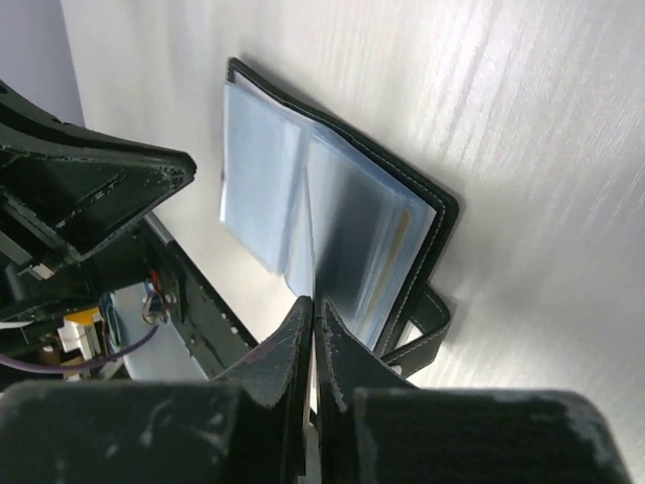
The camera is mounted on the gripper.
From the camera, how far is point (260,82)? Answer: 8.2 inches
Give the depth of point (97,22) relative to the camera. Answer: 16.6 inches
closest to cam between point (315,68) and point (134,122)? Answer: point (315,68)
